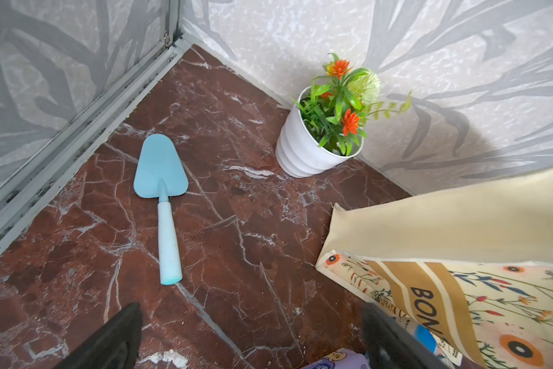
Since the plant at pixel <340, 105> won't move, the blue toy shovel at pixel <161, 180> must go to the right in the image to meet it.
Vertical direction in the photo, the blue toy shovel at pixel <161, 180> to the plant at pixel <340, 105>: up.
